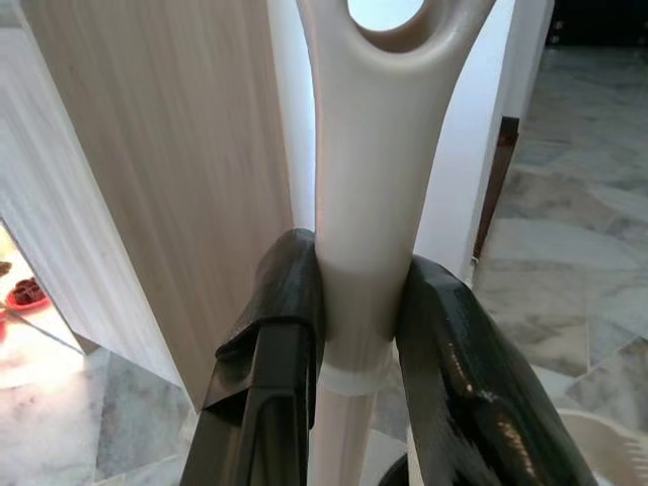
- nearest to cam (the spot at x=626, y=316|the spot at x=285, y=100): the spot at x=285, y=100
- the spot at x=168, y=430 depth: 90 centimeters
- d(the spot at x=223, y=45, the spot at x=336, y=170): 77 centimeters
